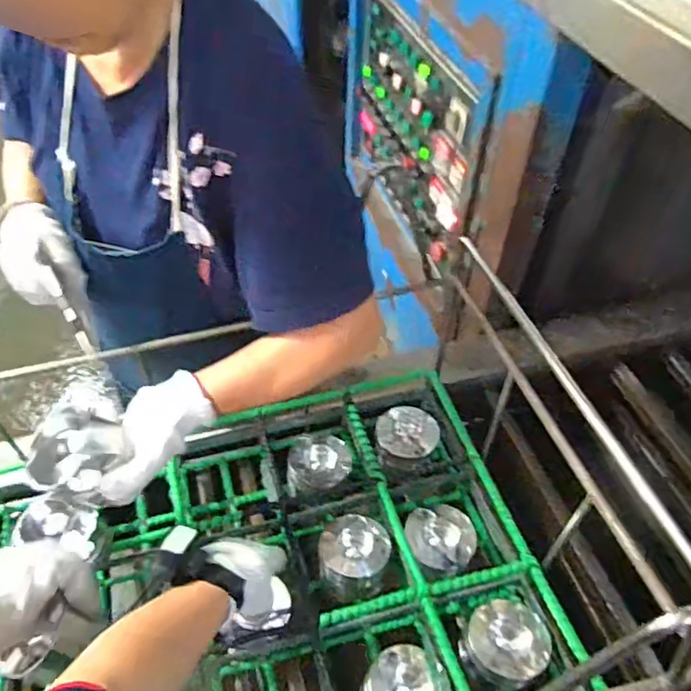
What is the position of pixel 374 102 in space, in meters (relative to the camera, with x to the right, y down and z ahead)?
(0.052, -0.505, 1.344)

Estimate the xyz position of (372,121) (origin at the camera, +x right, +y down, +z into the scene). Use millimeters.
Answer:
(49, -481, 1384)

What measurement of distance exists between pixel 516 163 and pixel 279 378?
1.484ft

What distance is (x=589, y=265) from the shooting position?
1.081 meters

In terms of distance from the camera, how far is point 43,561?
49.5 cm

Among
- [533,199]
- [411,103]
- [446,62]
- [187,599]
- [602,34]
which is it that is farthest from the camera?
[411,103]

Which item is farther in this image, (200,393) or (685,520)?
(685,520)

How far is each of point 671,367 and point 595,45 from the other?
0.598 m

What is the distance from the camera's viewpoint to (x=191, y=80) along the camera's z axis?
0.574 m

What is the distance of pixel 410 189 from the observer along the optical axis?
1.233 metres

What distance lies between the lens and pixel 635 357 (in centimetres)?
106.9

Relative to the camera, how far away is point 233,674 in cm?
65.7

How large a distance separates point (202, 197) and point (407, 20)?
69.2 centimetres

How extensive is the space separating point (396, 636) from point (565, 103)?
681 mm

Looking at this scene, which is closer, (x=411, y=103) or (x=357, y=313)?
(x=357, y=313)

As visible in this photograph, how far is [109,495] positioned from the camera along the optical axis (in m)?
0.536

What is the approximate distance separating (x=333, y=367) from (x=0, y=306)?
6.317 ft

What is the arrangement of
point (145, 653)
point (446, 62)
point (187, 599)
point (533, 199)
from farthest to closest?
1. point (446, 62)
2. point (533, 199)
3. point (187, 599)
4. point (145, 653)

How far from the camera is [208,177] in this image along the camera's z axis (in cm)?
59.8

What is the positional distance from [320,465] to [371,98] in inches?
35.05

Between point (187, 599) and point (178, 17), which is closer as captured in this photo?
point (187, 599)

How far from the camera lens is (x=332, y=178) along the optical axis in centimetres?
62.4

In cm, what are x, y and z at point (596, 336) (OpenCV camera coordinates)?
(43.1, -0.6, 108.2)
